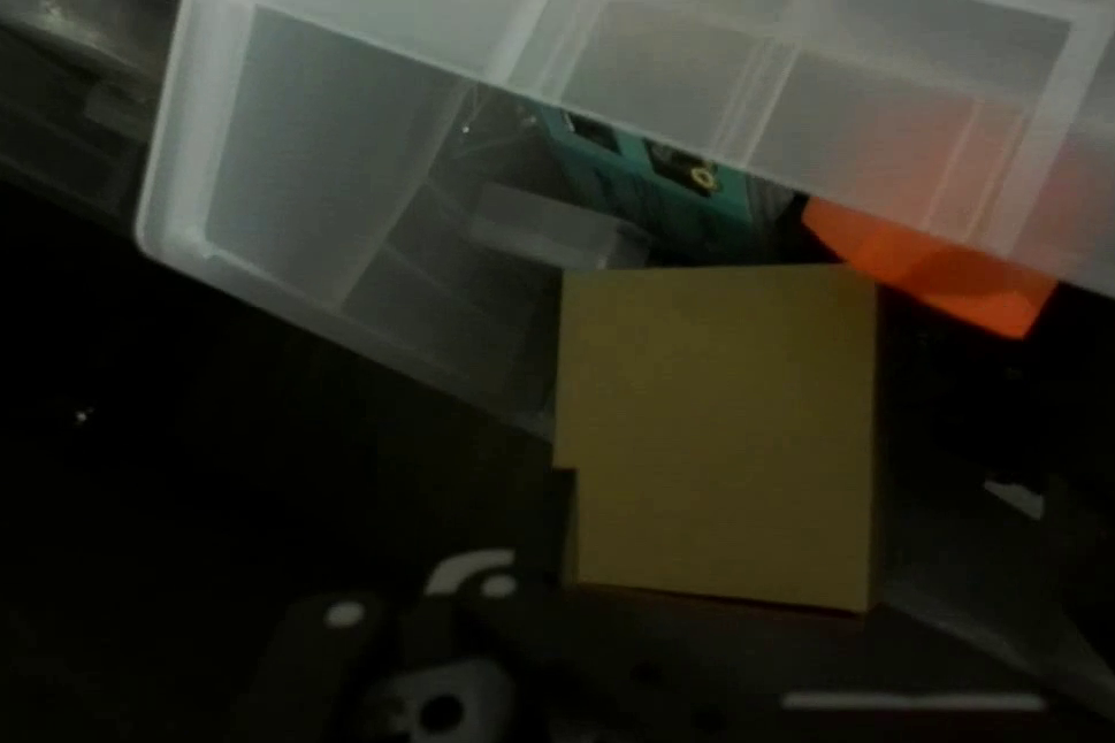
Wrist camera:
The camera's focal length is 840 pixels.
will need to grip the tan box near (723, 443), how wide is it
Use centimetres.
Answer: Looks like 9.7 centimetres.
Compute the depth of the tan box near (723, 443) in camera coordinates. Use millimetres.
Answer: I'd say 246 millimetres.
